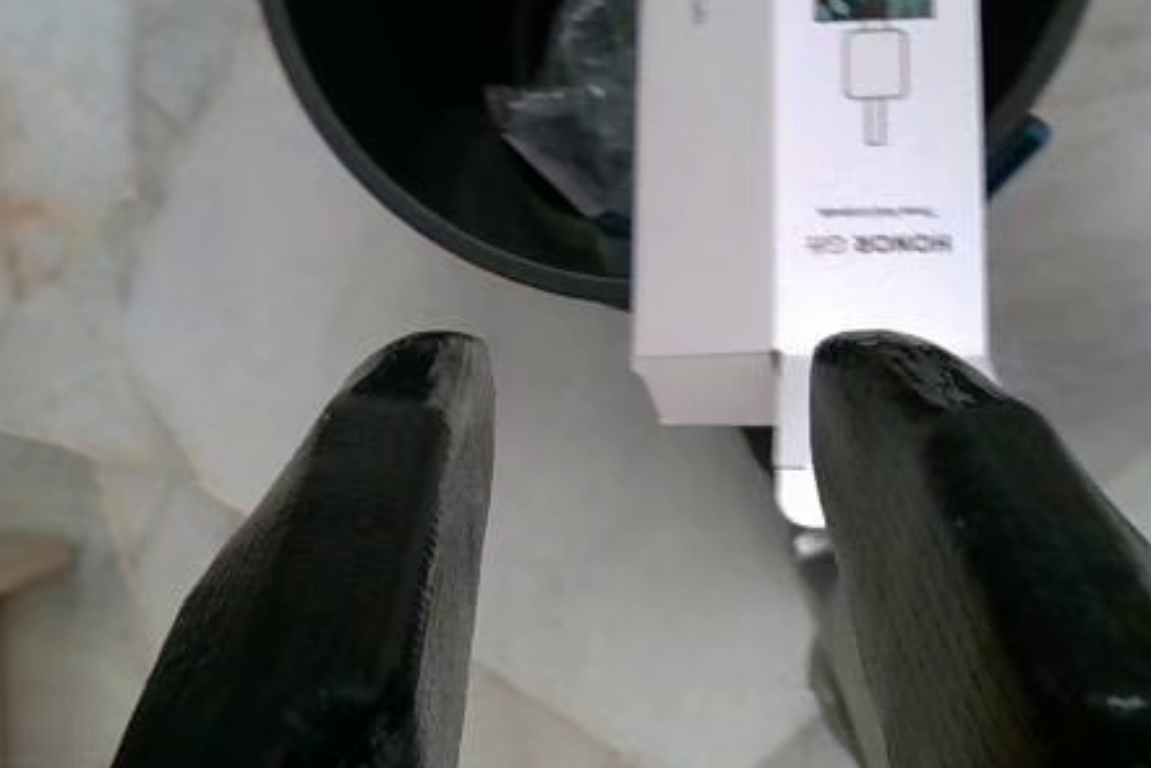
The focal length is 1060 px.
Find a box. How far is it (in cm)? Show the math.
Position in the image: (810, 19)
Edges: (640, 95), (982, 95)
Apparent size = 982 − 640 = 342 px
True size ≈ 10.5 cm
Distance = focal length × true size ÷ apparent size = 1060 × 10.5 ÷ 342 = 32.5 cm
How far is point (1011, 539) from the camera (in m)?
0.063
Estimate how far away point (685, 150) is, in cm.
33.8
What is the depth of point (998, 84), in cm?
36.8
